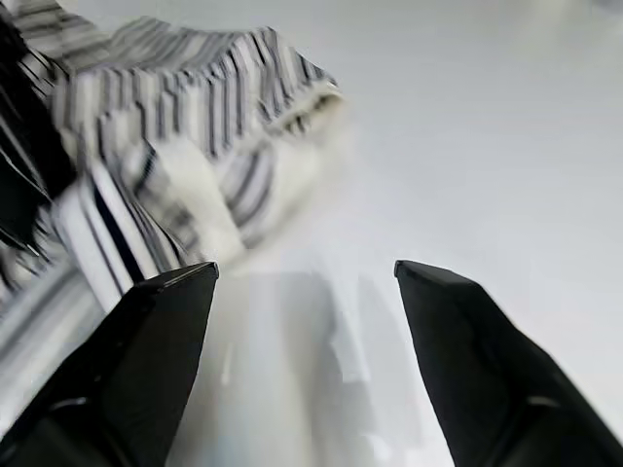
> I want to know how far the spot at (329, 378) is from the spot at (431, 271). Measure in centimeters.
about 6.0cm
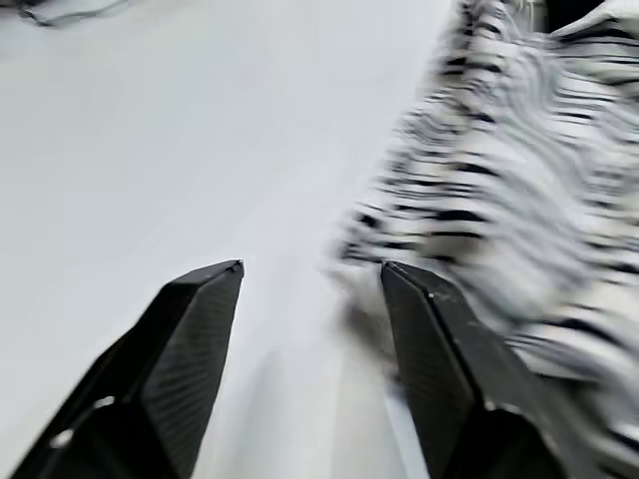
> I want to know how far the spot at (325, 432) is from the spot at (481, 41). Measure in centimeters.
about 26.0cm
